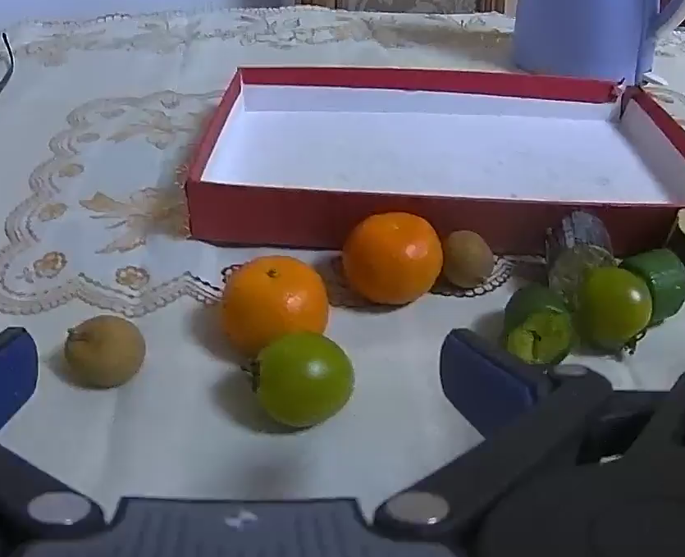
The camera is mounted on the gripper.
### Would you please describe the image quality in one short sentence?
The image is slightly soft and grainy, but the main objects are easy to make out.

### Work out how far the empty red cardboard tray at [463, 216] is from the round green fruit at [304, 380].
12.5cm.

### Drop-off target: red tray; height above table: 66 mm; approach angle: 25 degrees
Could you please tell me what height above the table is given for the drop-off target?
The height given for the drop-off target is 66 mm above the table.

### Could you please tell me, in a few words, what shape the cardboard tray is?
Rectangular with low sides

### From where the camera sits, does the empty red cardboard tray at [463, 216] lie nearer than the round green fruit at [304, 380]? (yes/no)
No.

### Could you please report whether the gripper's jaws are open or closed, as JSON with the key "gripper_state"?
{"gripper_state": "open"}

